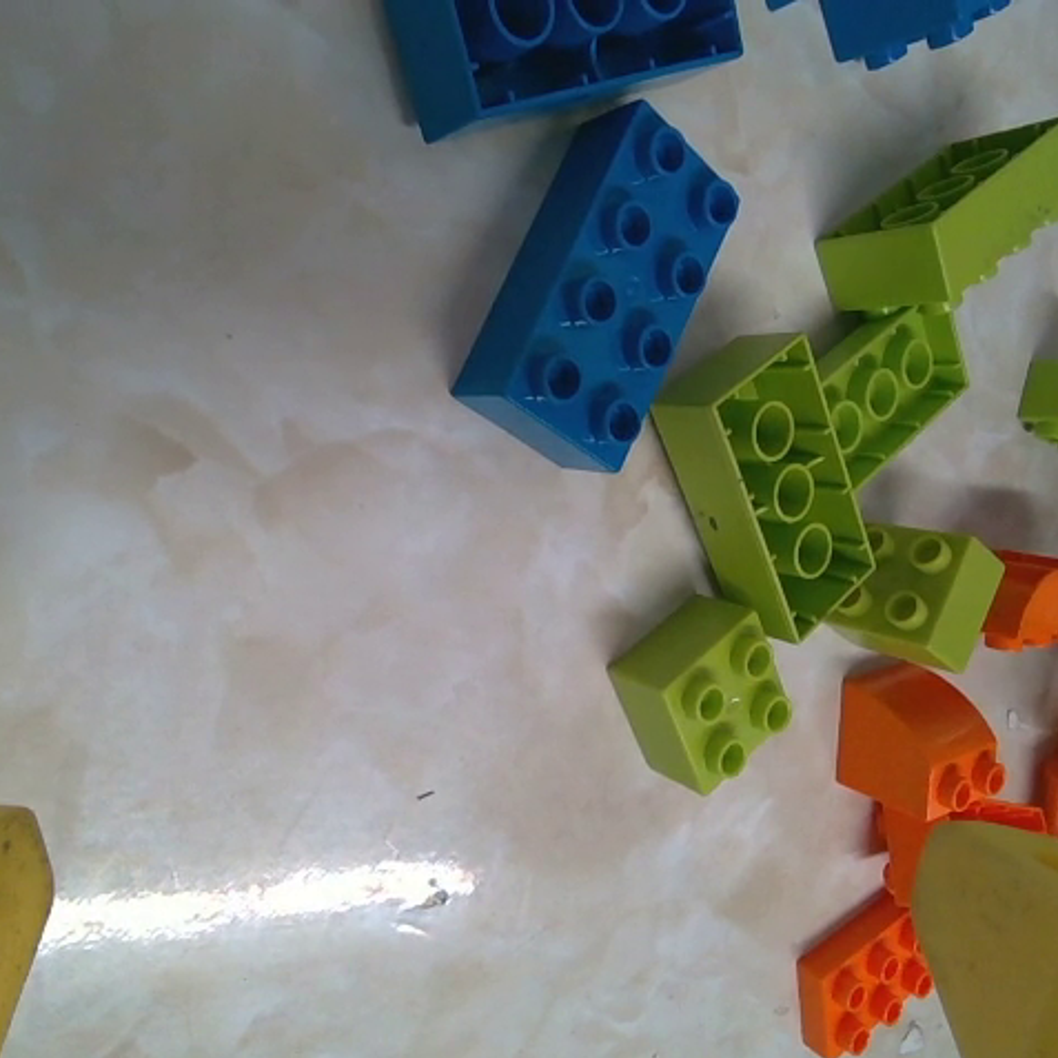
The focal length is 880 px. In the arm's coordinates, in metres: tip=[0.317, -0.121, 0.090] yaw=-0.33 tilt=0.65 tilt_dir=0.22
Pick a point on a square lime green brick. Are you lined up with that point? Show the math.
Square lime green brick: pixel (706, 695)
Spot straight below the gripper: (248, 681)
Offset right in the image ≈ 0.095 m
Offset up in the image ≈ -0.013 m
Image right, in the arm's axes = (cos(yaw), sin(yaw)) = (cos(-0.33), sin(-0.33)) = (0.946, -0.324)
Image up, in the arm's axes = (-sin(yaw), cos(yaw)) = (0.324, 0.946)
Move = offset right × image right + offset up × image up = 0.095 × (0.946, -0.324) + (-0.013) × (0.324, 0.946) = (0.086, -0.043) m
Target = tip + move = (0.317, -0.121) + (0.086, -0.043) = (0.403, -0.164) m
Distance to move = √(0.086² + (-0.043)²) = 0.096 m
Lined up (within 0.02 m)? 0.096 ≥ 0.02, so no
